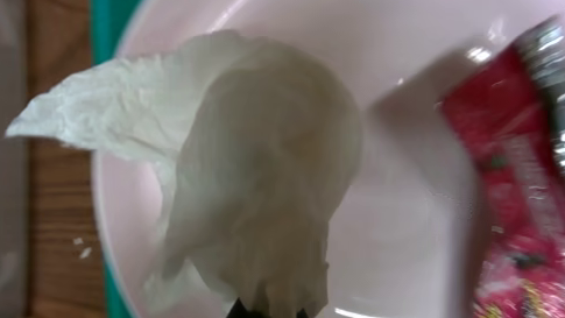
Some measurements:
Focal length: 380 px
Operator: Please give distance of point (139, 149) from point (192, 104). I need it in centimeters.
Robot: 2.5
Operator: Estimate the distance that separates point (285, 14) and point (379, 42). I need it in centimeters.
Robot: 2.7
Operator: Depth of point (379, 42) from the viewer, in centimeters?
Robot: 10.5
